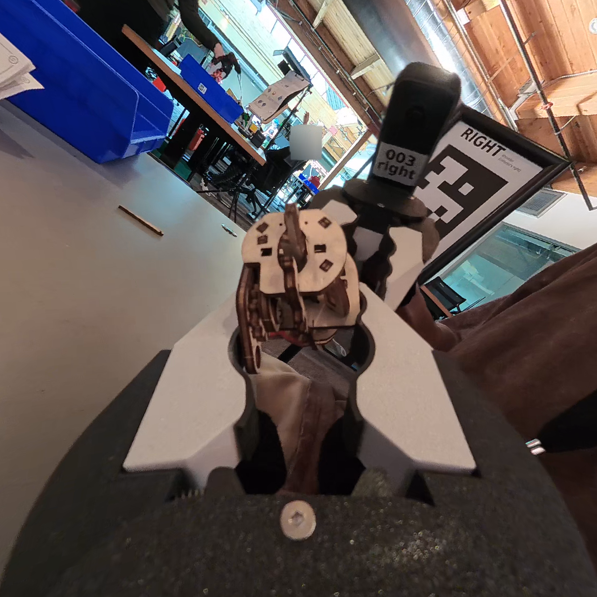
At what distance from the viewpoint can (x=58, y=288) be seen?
0.661ft

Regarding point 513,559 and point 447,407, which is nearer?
point 513,559

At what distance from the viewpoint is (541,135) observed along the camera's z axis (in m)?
3.836

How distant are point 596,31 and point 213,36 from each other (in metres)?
3.045

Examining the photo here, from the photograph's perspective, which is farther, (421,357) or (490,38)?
(490,38)

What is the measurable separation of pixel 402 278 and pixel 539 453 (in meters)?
0.175

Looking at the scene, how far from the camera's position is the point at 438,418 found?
0.069 m

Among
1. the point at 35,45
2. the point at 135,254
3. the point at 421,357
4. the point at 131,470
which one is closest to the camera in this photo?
the point at 131,470

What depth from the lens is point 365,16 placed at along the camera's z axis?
346.6 cm

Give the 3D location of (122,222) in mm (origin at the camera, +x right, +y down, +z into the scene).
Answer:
(-190, -79, 326)

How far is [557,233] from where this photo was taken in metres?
3.708

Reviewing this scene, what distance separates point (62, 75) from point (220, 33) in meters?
6.324

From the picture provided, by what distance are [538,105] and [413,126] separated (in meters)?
4.502

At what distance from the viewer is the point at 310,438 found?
29.7cm

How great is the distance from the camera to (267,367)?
35.6 centimetres

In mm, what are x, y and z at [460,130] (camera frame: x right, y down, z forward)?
(324, -326, 603)

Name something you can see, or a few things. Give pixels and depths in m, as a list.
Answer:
- blue bin (67, 63): 0.334 m
- thin wooden stick (140, 220): 0.353 m
- brown sleeve (557, 346): 0.241 m
- round slotted end disc (293, 259): 0.091 m

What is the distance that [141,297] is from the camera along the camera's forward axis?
0.254 meters
